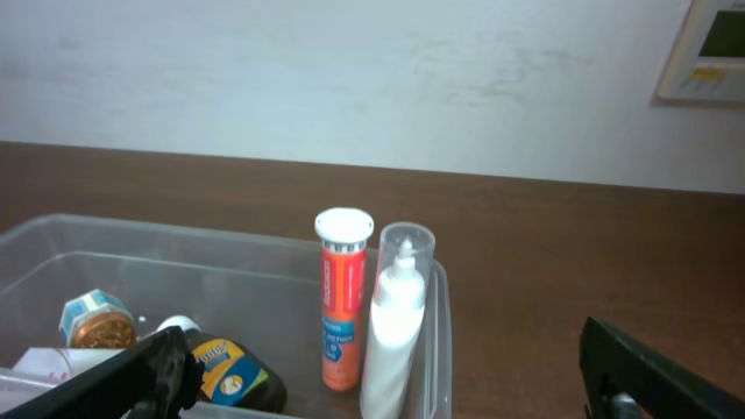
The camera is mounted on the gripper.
**Question:** gripper aperture needed for the white cap located at (345, 225)?
**Answer:** 3.3cm

**Question:** Could you figure out which of the white cap located at (345, 225) and the container located at (211, 275) is farther away?
**Answer:** the container

